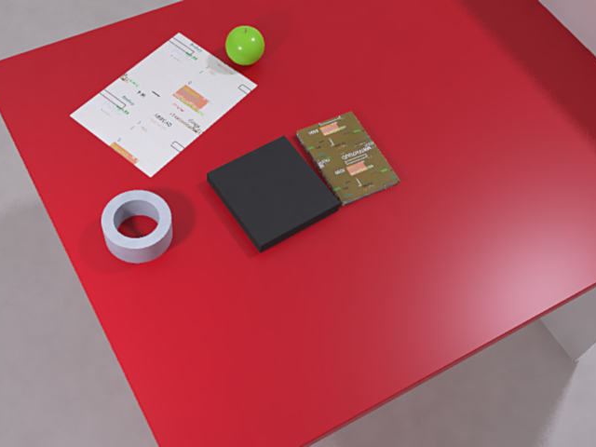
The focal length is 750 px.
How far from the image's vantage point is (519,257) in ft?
4.325

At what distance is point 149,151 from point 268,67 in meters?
0.311

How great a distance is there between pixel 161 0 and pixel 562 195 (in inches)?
70.42

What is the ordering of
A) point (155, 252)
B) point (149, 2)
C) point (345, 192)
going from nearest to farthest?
point (155, 252), point (345, 192), point (149, 2)

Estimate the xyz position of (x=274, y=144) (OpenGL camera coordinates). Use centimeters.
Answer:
(-4.3, 14.3, -136.5)

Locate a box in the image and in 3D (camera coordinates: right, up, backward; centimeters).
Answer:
(272, 193), at (-4.5, 5.3, -130.8)

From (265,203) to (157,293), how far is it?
0.797 feet

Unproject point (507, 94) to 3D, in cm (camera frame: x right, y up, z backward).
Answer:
(41.8, 25.8, -151.9)

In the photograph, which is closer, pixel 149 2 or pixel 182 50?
pixel 182 50

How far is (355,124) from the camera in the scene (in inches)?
56.15

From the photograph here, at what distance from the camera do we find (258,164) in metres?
1.338

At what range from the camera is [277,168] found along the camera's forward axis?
1338 millimetres

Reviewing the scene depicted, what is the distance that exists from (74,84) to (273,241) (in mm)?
519

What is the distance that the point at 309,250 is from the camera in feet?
4.217

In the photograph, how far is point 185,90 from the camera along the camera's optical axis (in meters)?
1.446

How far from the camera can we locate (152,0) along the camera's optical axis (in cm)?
268.7

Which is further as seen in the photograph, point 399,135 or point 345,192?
point 399,135

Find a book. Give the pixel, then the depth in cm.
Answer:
(347,158), 138.1 cm

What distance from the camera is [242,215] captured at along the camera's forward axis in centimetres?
127.8
